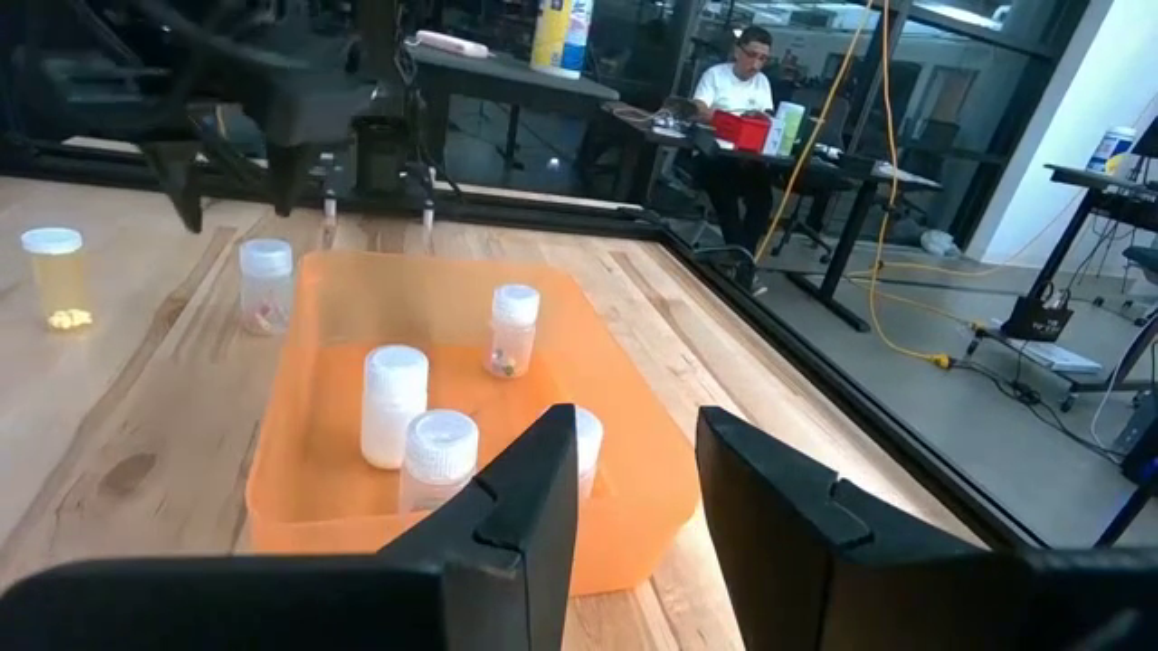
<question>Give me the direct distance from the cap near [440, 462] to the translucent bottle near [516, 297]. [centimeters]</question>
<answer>~17.6 cm.</answer>
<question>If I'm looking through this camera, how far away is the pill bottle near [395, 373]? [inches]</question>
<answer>~11.6 in.</answer>
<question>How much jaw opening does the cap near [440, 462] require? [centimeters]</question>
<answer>~2.9 cm.</answer>
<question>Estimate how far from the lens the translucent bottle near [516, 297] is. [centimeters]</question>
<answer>~40.6 cm.</answer>
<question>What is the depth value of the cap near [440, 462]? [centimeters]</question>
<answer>~24.9 cm.</answer>
